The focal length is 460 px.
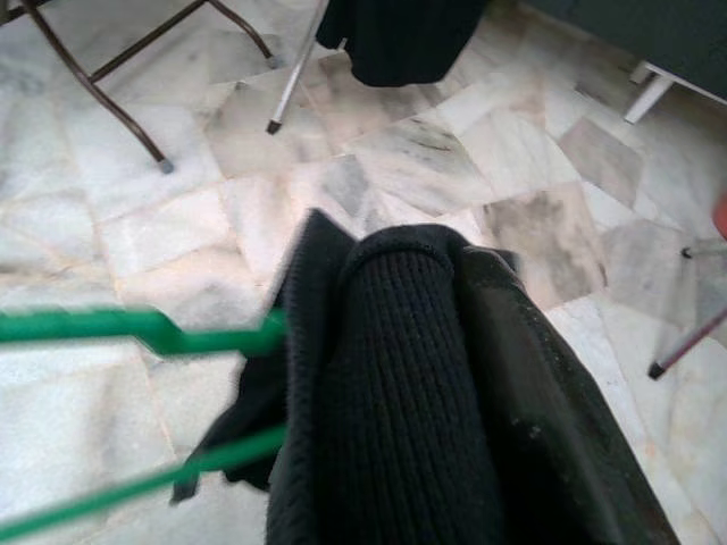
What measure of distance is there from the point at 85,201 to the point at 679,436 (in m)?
1.384

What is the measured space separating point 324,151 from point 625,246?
84.5 centimetres

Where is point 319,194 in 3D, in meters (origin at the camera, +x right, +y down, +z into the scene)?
(-0.107, -0.179, 1.117)

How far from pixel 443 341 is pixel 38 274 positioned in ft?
3.471

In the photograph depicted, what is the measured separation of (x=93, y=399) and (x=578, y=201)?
1.254m

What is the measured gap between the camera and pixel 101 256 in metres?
0.939

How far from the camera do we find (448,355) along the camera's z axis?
63 millimetres

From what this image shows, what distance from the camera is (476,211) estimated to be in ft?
3.917

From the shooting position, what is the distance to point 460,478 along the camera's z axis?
0.185 feet

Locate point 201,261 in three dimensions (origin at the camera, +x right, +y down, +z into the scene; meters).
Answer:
(-0.343, -0.015, 0.974)

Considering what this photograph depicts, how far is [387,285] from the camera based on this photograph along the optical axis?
0.070 m

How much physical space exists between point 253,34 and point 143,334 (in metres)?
1.339

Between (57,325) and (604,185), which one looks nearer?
(57,325)

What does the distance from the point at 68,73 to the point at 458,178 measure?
3.357 feet

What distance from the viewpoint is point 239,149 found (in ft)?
3.725

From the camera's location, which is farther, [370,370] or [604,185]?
[604,185]

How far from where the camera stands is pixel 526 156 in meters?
1.341

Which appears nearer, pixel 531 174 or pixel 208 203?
pixel 208 203

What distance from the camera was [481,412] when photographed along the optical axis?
65 millimetres

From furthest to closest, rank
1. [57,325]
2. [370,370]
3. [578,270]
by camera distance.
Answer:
[578,270], [57,325], [370,370]

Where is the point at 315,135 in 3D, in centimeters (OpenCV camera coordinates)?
(-12.8, -35.0, 121.1)

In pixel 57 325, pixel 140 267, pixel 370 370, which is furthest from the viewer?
pixel 140 267

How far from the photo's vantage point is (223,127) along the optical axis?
3.803 feet
